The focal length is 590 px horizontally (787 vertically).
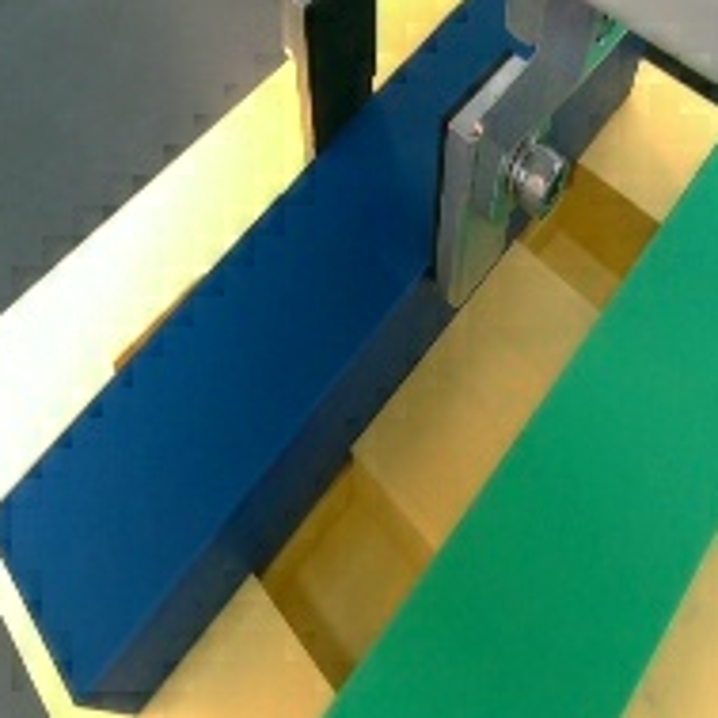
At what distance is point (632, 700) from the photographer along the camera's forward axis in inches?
4.91

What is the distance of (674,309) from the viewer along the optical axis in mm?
133

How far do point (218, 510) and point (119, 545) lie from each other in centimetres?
2.1

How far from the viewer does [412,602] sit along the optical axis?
111 mm

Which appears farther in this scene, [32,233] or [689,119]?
[32,233]

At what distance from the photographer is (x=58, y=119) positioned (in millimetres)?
287

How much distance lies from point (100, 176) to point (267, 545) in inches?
7.22

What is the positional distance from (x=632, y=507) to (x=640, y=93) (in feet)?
0.422

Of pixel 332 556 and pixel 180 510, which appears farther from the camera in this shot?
pixel 332 556

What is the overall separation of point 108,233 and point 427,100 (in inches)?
4.07

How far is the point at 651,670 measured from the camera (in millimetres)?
127

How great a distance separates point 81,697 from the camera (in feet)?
0.383

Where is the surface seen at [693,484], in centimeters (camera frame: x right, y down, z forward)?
(6.6, 1.9, 11.7)

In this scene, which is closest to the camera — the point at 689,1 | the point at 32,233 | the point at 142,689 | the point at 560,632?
the point at 689,1

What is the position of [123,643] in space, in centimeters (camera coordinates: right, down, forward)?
(-4.6, 4.2, 11.8)

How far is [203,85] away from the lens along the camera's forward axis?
0.290 metres

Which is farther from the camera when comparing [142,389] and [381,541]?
[381,541]

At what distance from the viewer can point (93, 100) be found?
291 millimetres

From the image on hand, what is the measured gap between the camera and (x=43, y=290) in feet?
0.585

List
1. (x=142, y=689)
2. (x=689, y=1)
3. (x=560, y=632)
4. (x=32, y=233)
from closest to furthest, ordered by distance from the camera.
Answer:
(x=689, y=1)
(x=560, y=632)
(x=142, y=689)
(x=32, y=233)

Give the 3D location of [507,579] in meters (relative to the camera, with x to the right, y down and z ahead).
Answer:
(0.028, 0.031, 0.112)

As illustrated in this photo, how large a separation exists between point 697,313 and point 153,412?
124 mm

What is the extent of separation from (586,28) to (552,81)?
0.011 meters
